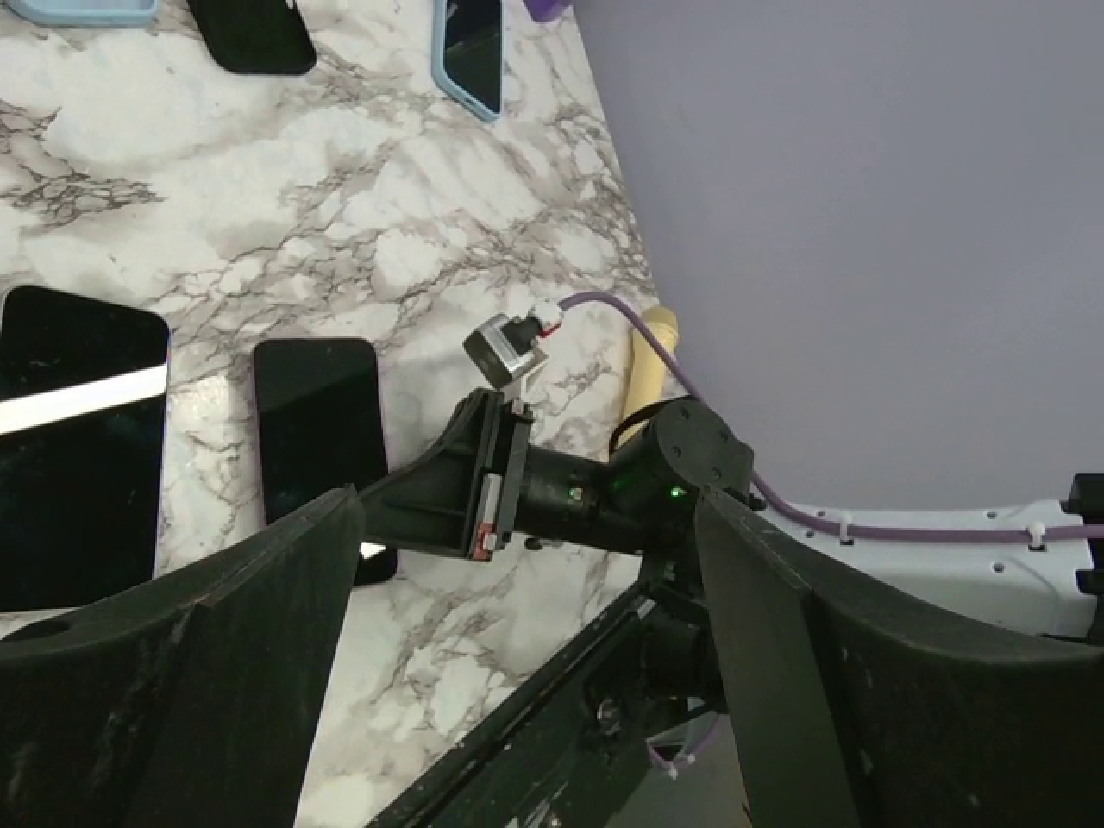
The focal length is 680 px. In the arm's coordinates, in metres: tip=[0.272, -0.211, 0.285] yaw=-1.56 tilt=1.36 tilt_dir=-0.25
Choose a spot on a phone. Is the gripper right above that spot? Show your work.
Phone: pixel (316, 387)
Going straight down, the gripper lands at: (92, 595)
Gap right in the image ≈ 0.091 m
Gap up in the image ≈ 0.132 m
Image right, in the arm's axes = (cos(yaw), sin(yaw)) = (cos(-1.56), sin(-1.56)) = (0.011, -1.000)
Image up, in the arm's axes = (-sin(yaw), cos(yaw)) = (1.000, 0.011)
Move = gap right × image right + gap up × image up = 0.091 × (0.011, -1.000) + 0.132 × (1.000, 0.011) = (0.133, -0.090) m
Target = tip + move = (0.272, -0.211) + (0.133, -0.090) = (0.405, -0.301) m
Length of the move = √(0.133² + (-0.090)²) = 0.161 m
Lined up (within 0.02 m)? 0.161 ≥ 0.02, so no
